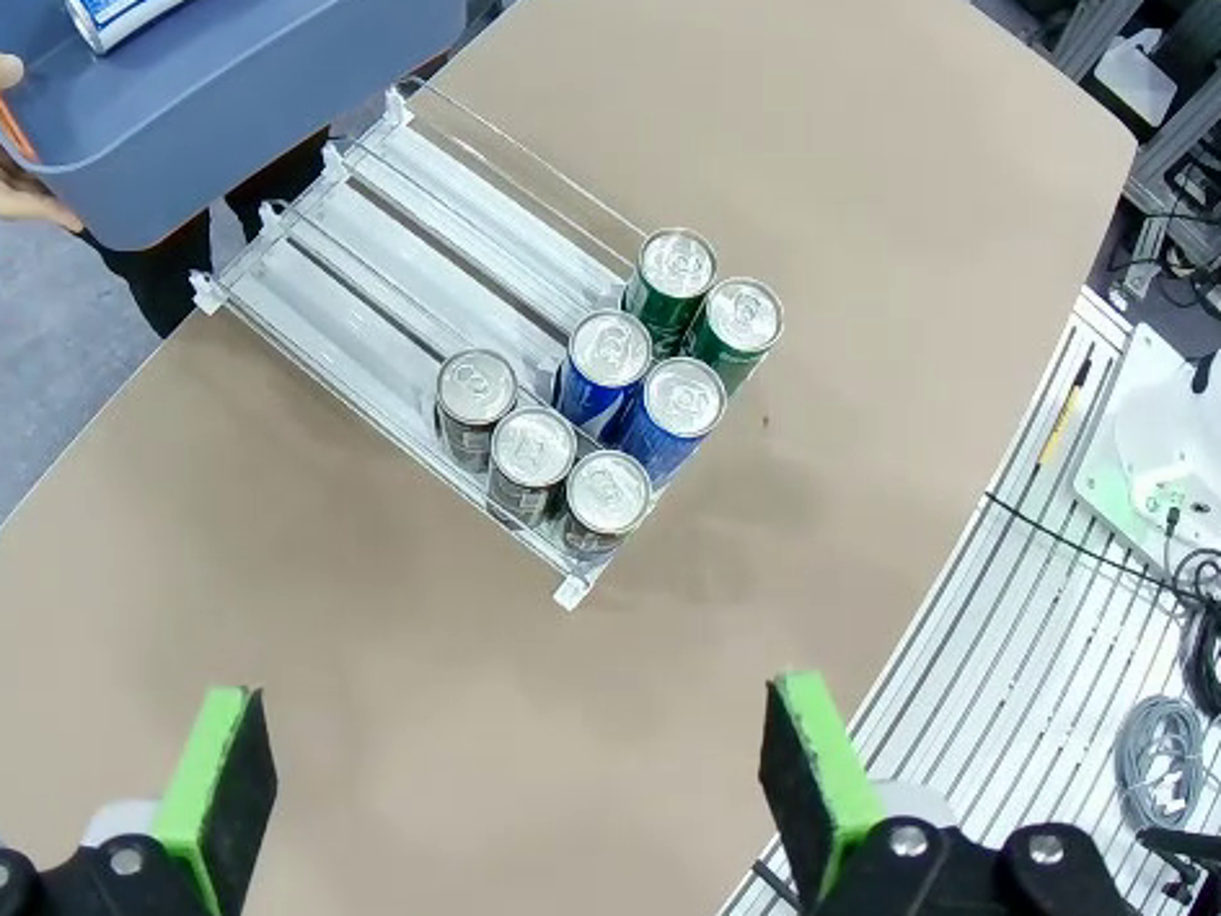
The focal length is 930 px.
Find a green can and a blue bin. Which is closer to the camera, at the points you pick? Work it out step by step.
Green can: at (741, 322), depth ≈ 57.8 cm
Blue bin: at (143, 130), depth ≈ 41.5 cm
Depths: 41.5 < 57.8
Closer: blue bin
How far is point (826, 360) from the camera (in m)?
0.73
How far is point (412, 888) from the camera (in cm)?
58.7
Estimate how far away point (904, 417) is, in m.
0.72
